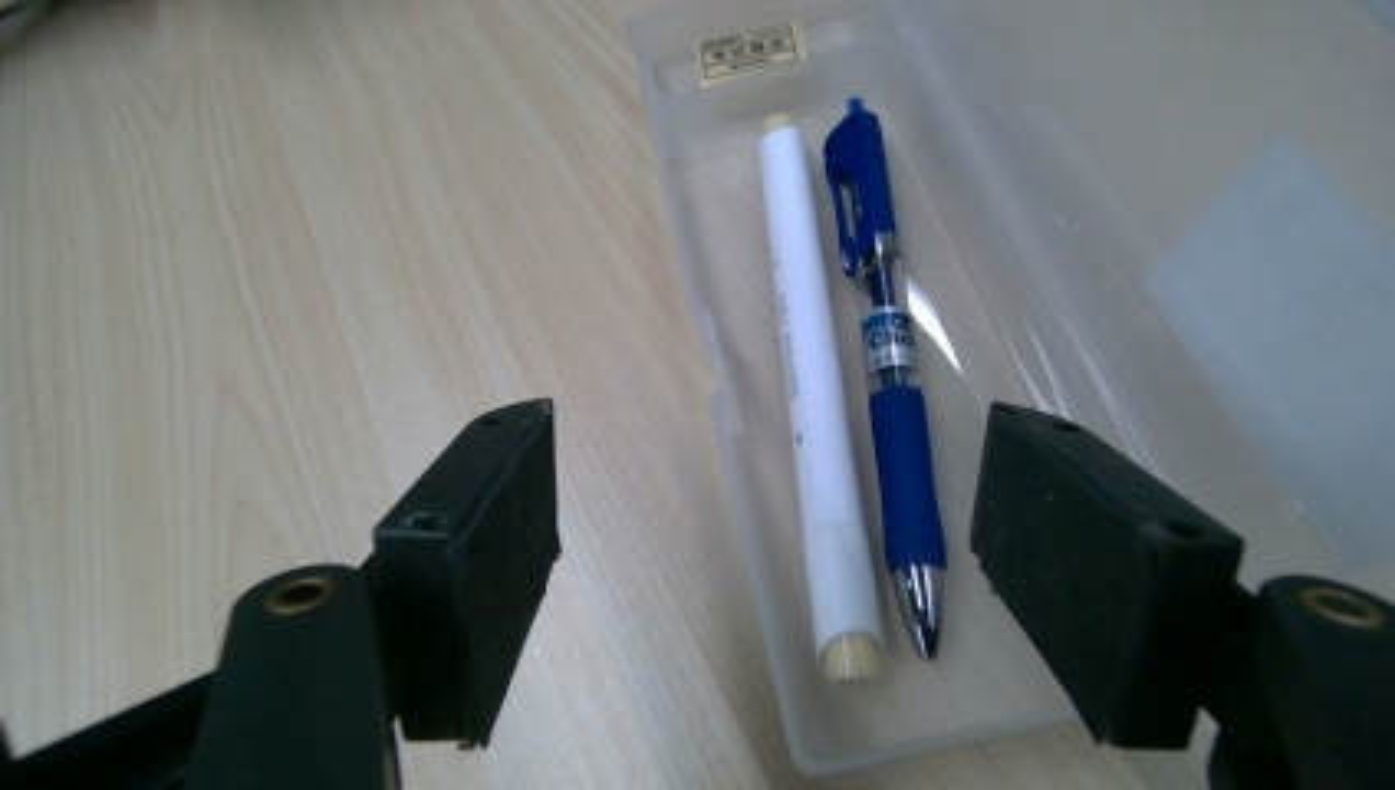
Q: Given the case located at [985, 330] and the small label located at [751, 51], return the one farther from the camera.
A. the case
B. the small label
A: B. the small label
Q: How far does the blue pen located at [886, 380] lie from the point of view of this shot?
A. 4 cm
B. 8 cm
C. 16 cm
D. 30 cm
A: C. 16 cm
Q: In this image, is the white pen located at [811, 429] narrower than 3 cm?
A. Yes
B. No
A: A. Yes
